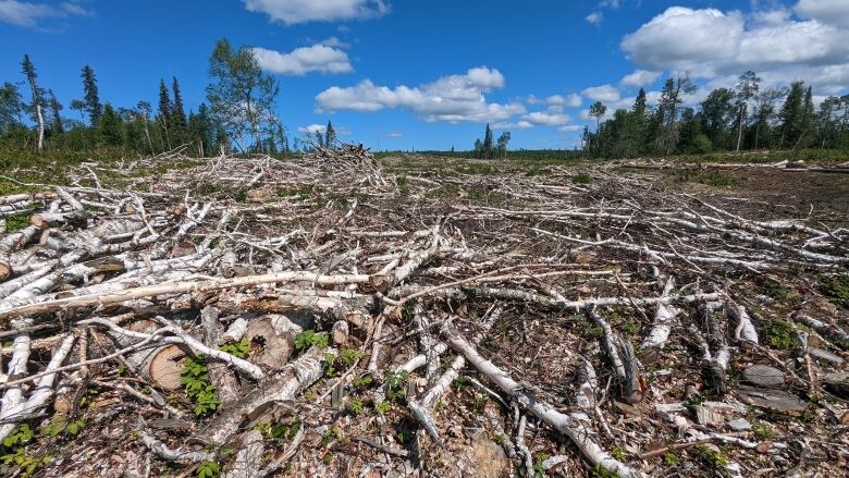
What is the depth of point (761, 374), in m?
3.445
